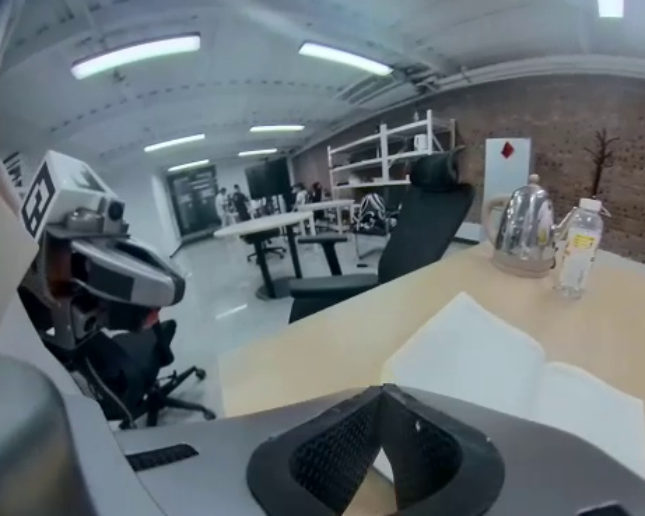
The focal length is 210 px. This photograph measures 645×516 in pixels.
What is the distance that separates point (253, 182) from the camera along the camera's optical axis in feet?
13.702

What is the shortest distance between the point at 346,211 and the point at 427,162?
3.605m

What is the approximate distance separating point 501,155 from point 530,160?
1.156 ft

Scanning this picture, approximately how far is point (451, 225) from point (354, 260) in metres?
2.391

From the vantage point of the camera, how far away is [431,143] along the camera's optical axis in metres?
2.669

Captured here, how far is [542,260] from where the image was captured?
31.4 centimetres

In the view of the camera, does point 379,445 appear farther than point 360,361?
No

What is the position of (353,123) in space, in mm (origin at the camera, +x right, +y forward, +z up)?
(593, 4801, 3284)

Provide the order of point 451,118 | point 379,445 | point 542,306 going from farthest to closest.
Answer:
point 451,118 > point 542,306 > point 379,445

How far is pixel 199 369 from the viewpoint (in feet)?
4.328

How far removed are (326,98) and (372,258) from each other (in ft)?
11.543

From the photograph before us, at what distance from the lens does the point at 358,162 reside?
410.0 centimetres

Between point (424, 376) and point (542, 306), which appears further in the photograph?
point (542, 306)

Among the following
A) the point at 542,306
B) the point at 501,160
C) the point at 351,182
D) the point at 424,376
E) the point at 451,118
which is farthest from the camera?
the point at 351,182

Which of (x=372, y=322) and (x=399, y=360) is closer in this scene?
(x=399, y=360)

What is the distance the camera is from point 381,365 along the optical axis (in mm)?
230

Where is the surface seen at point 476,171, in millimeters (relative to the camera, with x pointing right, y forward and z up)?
(2257, 2617, 1435)

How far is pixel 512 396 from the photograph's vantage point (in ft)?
0.426

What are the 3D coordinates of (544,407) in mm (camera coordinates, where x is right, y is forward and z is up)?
(209, 100, -145)

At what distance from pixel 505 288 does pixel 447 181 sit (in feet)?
1.500

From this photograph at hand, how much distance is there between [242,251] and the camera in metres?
4.395

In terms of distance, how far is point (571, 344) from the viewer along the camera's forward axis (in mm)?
146

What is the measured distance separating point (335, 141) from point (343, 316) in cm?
637.3
